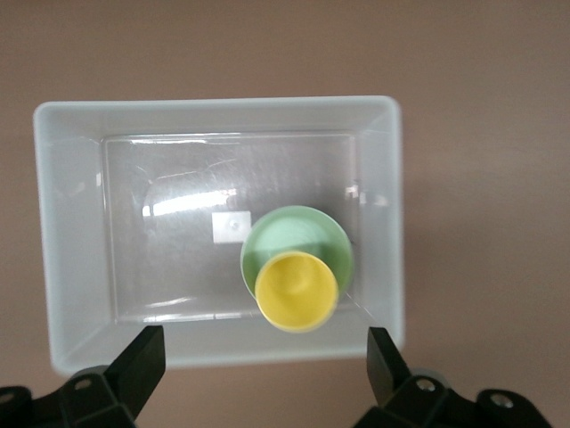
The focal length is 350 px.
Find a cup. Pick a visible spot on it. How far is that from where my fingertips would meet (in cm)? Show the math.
Where the fingertips would meet: at (266, 348), depth ≈ 16.4 cm
Cup: at (296, 291), depth ≈ 36.5 cm
Ahead = object depth − fingertip depth = 36.5 − 16.4 = 20.1 cm
Right of the fingertips ≈ 1.9 cm
Down from the fingertips ≈ 1.5 cm
Straight-line distance = √(ahead² + right² + down²) = √(20.1² + 1.9² + 1.5²) = 20.2 cm
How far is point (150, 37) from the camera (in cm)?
39.2
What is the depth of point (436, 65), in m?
0.419
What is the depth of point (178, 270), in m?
0.406
